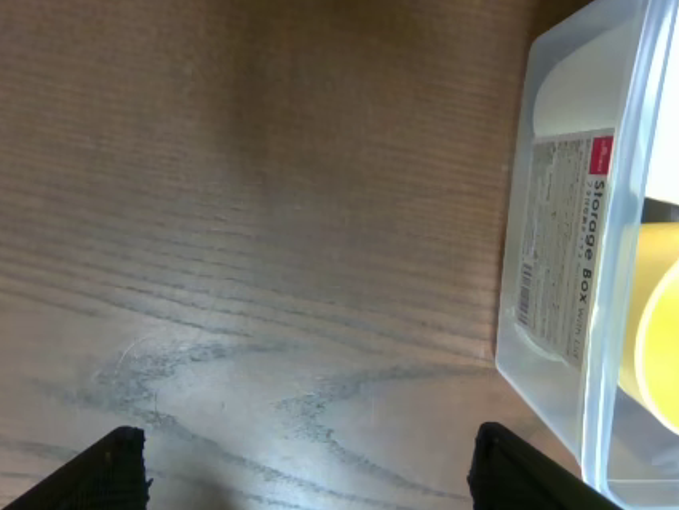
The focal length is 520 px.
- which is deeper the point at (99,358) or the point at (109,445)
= point at (99,358)
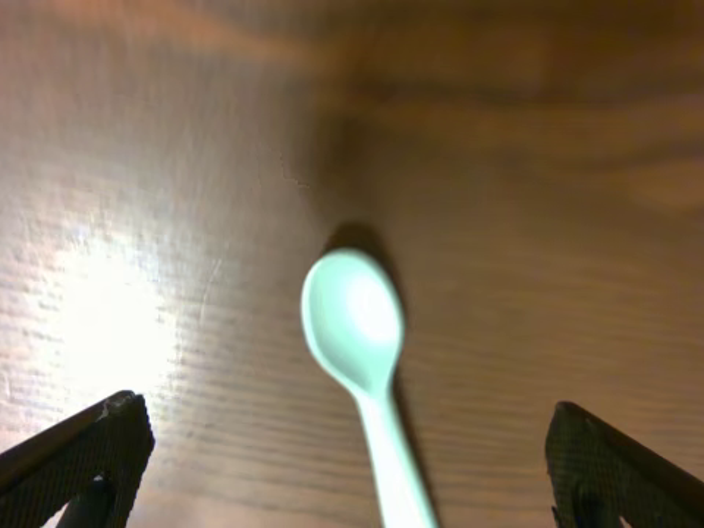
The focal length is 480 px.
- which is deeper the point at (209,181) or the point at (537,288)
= point at (537,288)
